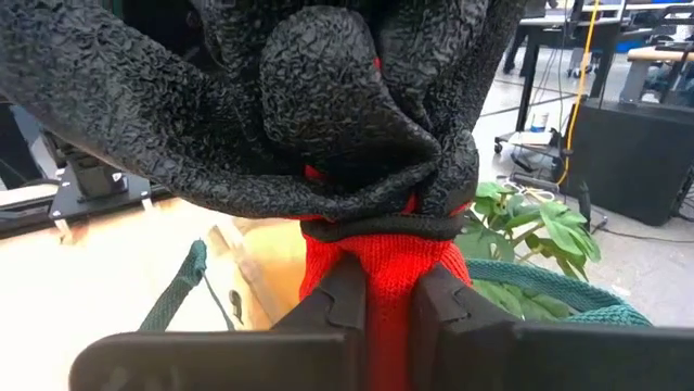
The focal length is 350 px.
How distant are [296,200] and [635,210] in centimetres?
240.1

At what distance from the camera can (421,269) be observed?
0.275ft

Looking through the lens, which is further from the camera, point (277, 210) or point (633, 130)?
point (633, 130)

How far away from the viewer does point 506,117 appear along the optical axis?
3449 millimetres

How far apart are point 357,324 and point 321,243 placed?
0.040 meters

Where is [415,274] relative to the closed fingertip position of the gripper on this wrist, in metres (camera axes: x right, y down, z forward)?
(0.006, 0.000, -0.026)

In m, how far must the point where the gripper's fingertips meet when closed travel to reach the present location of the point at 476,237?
0.165

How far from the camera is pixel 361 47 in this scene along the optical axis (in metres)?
0.075

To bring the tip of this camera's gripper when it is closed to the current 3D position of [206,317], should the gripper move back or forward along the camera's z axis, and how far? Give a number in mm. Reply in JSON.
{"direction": "forward", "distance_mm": 225}

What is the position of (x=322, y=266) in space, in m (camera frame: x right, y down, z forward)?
(-0.006, 0.019, 0.098)

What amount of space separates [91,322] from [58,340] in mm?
27

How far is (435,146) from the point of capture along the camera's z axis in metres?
0.087

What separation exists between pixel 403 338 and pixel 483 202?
19.9cm

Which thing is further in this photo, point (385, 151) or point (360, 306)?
point (385, 151)

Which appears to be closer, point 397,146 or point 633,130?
point 397,146

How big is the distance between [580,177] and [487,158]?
0.779 meters

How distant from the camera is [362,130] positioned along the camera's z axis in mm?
82

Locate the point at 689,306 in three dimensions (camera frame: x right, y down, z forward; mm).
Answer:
(1378, 438, 1398)

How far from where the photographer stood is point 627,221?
6.339 ft

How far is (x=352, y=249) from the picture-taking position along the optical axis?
0.092m

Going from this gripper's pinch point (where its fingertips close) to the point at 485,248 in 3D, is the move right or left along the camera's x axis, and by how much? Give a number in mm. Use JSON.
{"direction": "right", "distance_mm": 88}

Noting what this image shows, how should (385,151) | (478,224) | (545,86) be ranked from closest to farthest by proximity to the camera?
(385,151) → (478,224) → (545,86)

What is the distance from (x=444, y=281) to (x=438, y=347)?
0.018m

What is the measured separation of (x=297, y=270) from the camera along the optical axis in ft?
0.773

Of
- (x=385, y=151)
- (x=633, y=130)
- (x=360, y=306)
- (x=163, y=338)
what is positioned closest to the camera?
(x=163, y=338)

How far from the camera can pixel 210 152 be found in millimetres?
91

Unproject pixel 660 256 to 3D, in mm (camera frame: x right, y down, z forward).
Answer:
(1509, 285, 1662)
